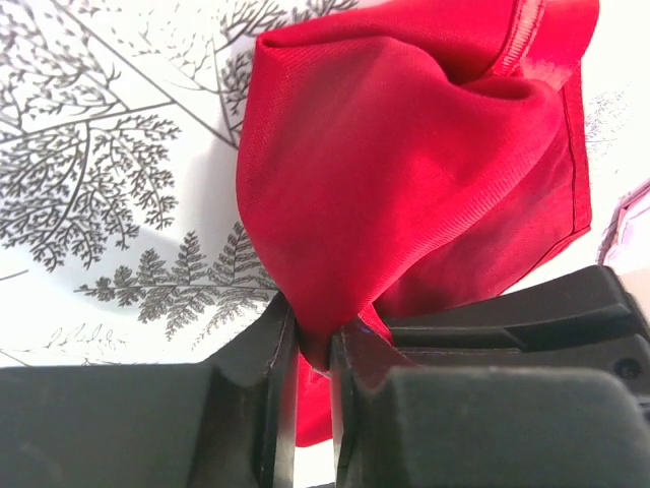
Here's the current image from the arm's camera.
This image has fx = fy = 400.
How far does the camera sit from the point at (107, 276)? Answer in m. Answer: Maybe 0.107 m.
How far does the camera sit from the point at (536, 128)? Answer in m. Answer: Maybe 0.104 m.
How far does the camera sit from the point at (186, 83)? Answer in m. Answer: Maybe 0.084 m.
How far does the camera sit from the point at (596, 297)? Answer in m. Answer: Maybe 0.154 m.
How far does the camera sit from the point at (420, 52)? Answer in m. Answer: Maybe 0.100 m.
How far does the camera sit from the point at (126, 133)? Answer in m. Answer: Maybe 0.085 m.
